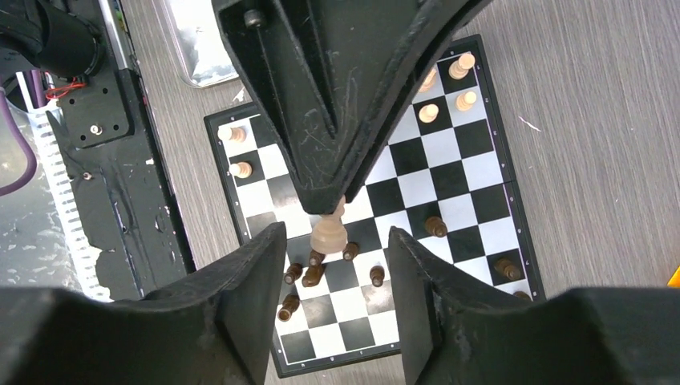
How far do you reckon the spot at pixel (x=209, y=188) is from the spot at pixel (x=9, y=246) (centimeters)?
24.8 centimeters
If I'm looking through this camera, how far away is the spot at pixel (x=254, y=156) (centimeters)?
34.8 centimeters
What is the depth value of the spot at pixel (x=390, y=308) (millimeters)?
347 millimeters
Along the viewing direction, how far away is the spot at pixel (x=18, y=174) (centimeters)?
38.6 centimeters
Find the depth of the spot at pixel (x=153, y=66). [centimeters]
36.8 centimeters
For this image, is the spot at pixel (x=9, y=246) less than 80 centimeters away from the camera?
Yep
